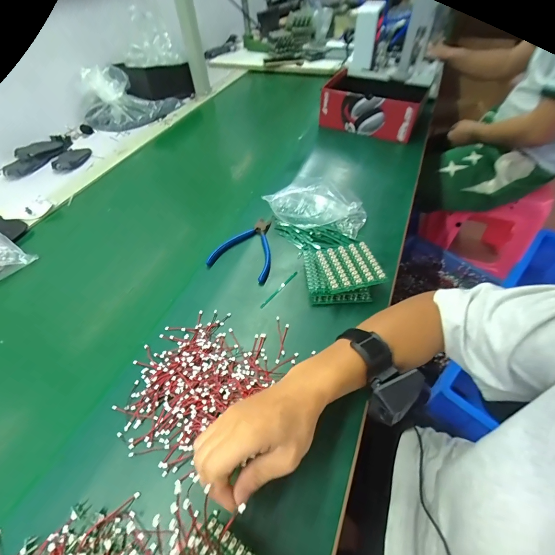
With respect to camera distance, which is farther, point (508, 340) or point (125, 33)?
point (125, 33)

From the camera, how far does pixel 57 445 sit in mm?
508

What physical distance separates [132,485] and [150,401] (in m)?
0.30

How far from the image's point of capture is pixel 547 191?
1.04 meters

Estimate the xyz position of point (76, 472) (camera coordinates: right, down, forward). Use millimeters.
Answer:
(-347, 336, 500)

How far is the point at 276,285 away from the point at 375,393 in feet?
0.72

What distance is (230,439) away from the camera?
0.774 ft

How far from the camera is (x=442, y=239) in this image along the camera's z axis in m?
1.26

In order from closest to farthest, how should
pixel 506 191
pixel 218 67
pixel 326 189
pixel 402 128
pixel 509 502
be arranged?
pixel 509 502 → pixel 326 189 → pixel 402 128 → pixel 506 191 → pixel 218 67

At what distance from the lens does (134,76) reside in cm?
88.3

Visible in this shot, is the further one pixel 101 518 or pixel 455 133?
pixel 455 133

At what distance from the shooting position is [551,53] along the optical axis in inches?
30.04

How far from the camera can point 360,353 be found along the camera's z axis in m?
0.30

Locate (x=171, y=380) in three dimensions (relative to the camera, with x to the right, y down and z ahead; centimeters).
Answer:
(-12.9, 12.5, 35.3)

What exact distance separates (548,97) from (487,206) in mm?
353

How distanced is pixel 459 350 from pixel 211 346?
299 mm

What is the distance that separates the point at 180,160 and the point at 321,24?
0.76 meters

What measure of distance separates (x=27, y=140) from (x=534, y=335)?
1173mm

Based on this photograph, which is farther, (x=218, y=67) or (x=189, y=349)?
(x=218, y=67)

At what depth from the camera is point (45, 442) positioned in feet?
1.65

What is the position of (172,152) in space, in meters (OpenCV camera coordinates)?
(-0.419, -0.500, 1.163)

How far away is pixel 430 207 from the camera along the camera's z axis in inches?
43.62

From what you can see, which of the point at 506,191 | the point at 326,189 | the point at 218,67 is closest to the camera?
the point at 326,189
